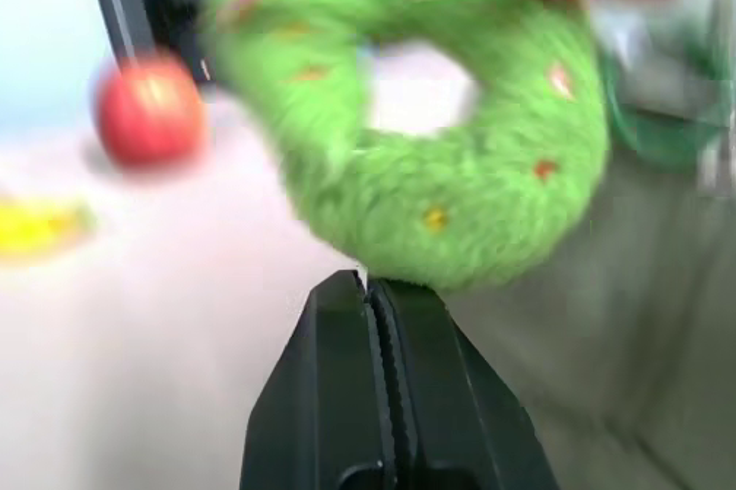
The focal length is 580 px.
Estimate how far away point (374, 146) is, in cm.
8.6
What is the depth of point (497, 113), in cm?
8.9
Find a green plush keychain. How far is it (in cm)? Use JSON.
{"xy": [463, 206], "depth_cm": 8.3}
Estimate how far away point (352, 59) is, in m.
0.09
